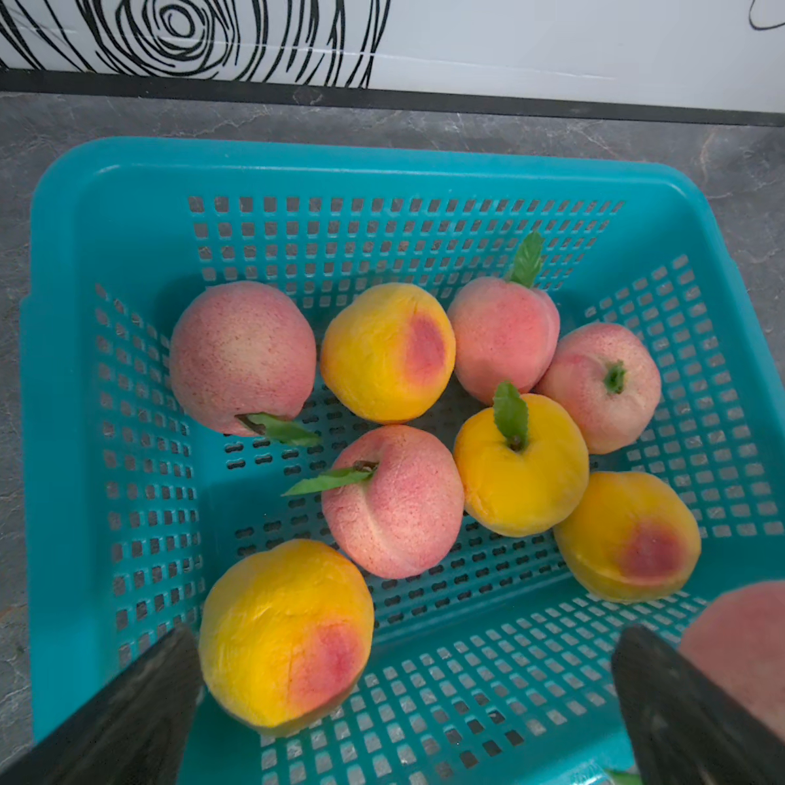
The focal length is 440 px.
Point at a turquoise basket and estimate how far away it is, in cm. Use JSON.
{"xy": [485, 698], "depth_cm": 20.3}
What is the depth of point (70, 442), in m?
0.144
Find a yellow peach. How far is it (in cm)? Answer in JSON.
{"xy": [389, 345], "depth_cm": 22.0}
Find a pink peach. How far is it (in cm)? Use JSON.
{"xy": [245, 345], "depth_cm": 19.7}
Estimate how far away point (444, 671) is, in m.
0.225
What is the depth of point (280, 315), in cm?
20.9
